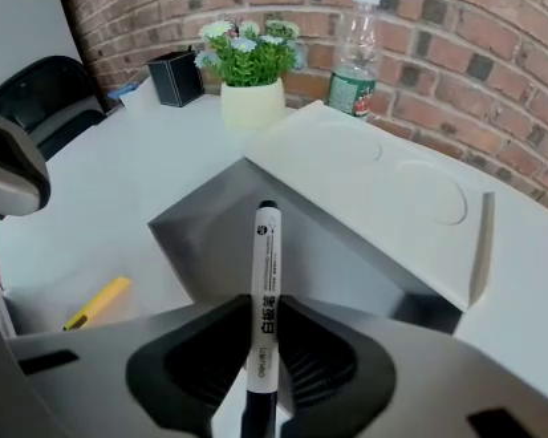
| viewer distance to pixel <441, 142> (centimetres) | 31.3 |
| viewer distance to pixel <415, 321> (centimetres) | 15.3 |
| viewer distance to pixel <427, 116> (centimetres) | 29.0 |
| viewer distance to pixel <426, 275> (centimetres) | 12.2 |
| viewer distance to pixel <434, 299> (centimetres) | 13.9 |
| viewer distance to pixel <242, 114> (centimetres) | 32.2 |
